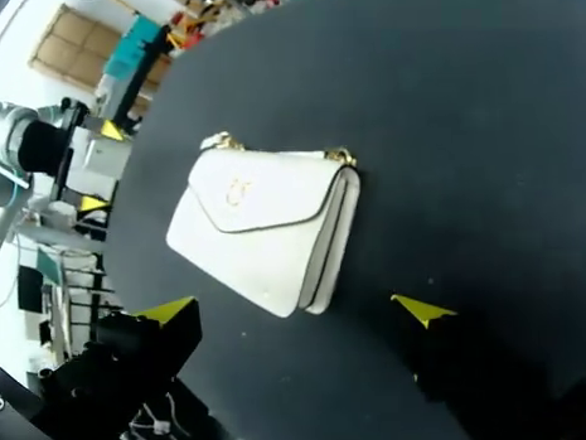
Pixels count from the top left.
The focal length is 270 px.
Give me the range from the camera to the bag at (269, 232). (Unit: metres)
approx. 0.22 metres
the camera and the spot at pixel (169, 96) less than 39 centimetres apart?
no
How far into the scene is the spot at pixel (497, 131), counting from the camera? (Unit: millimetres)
approx. 170 millimetres
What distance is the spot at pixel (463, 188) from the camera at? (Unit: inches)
approx. 7 inches
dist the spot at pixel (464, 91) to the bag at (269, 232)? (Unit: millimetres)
approx. 224 millimetres
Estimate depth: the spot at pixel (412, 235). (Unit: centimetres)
approx. 20 centimetres
